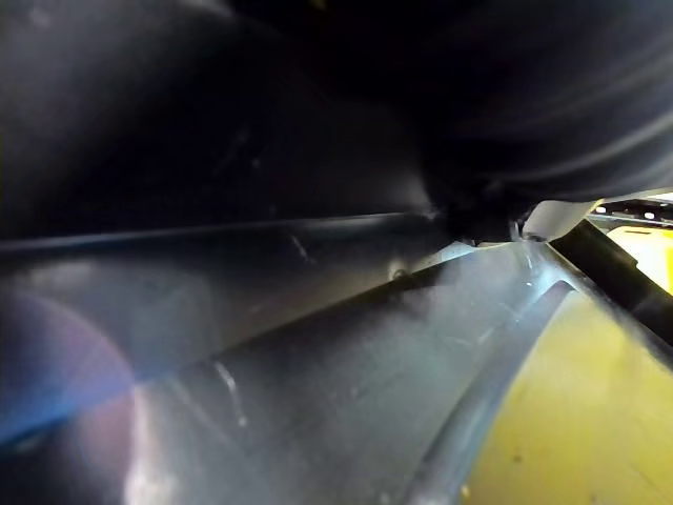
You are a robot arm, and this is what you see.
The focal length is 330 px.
What is the distance between the camera and the point at (527, 485), in cm? Number only. 10.9
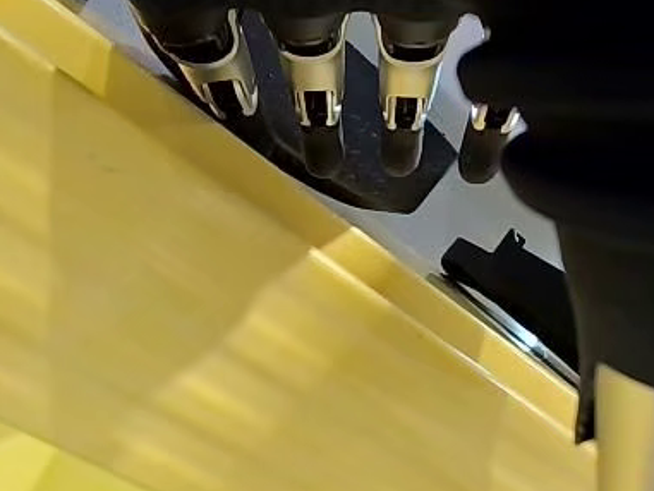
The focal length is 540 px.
What is the distance between the camera and the point at (613, 296), in cm? Number only. 6.1
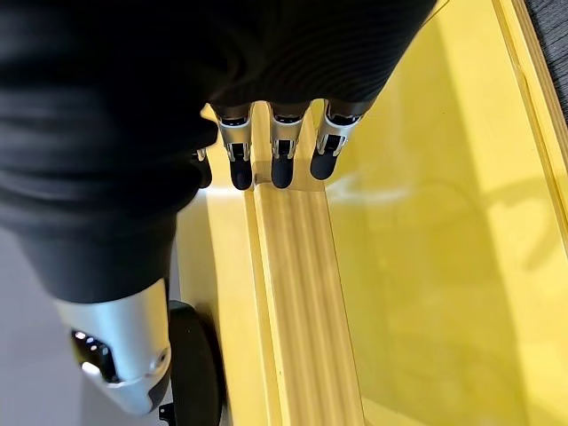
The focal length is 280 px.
What is the distance between the camera and the point at (491, 326), in cm? Number only. 26.9
